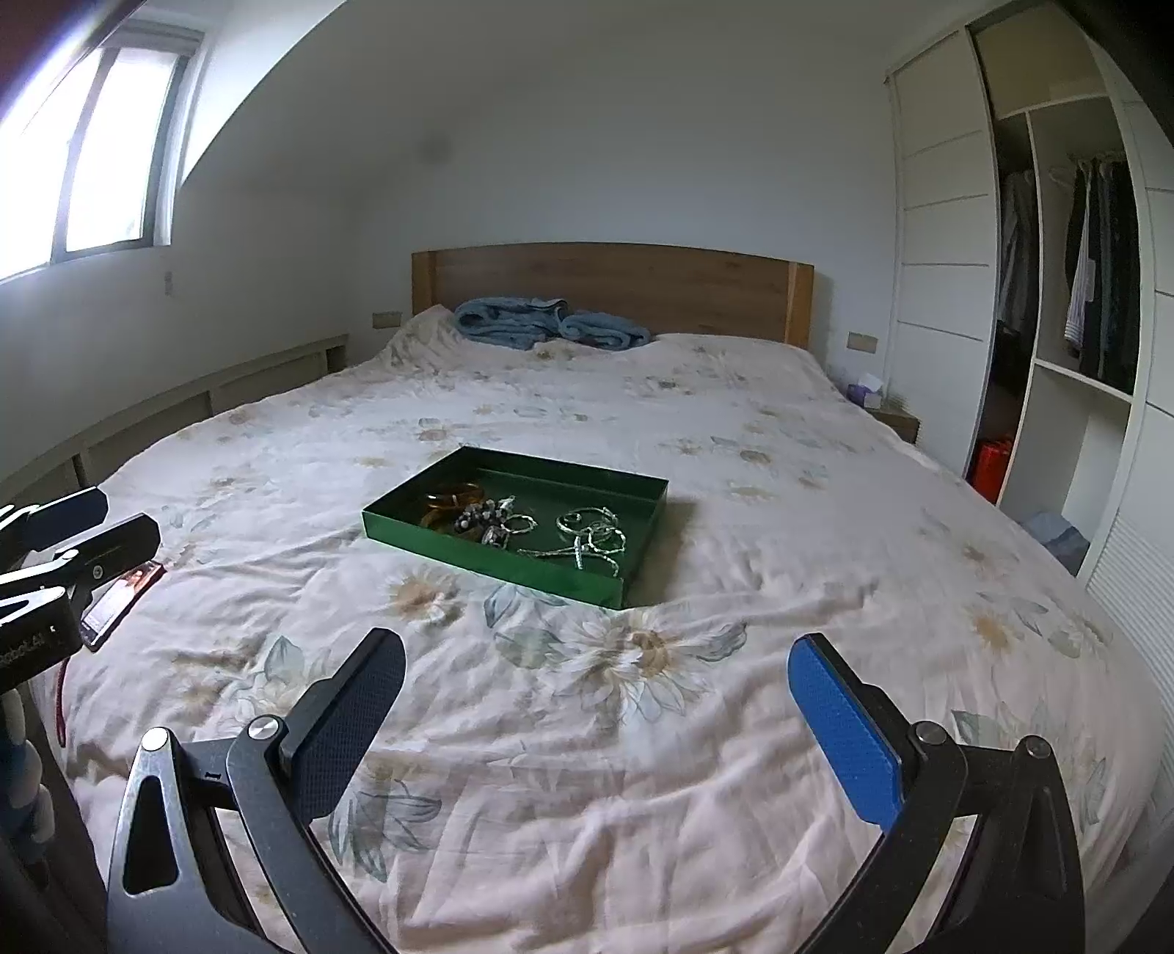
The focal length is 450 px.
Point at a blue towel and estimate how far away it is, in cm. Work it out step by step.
Pixel: (596, 329)
Opposite edges: (561, 320), (648, 341)
Span in the image = √((648 − 561)² + (341 − 320)²) = 89 px
Physical span ≈ 33.8 cm
Distance from the camera = focal length × physical span / span in the image = 450 × 33.8 / 89 = 170.9 cm
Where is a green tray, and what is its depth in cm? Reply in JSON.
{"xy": [548, 488], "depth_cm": 59.8}
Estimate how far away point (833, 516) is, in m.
0.544
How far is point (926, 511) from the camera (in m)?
0.567
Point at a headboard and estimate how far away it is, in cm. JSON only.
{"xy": [662, 286], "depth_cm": 179.9}
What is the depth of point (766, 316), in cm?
180.1
